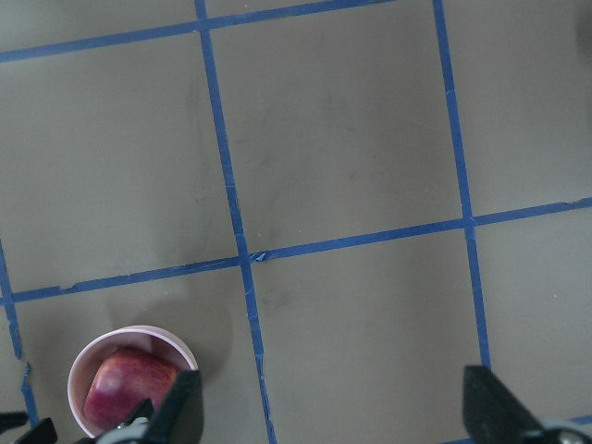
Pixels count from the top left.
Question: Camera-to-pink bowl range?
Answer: 42.9 cm

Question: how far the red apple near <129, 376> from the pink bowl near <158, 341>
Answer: 4.9 cm

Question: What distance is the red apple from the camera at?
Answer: 38.6 cm

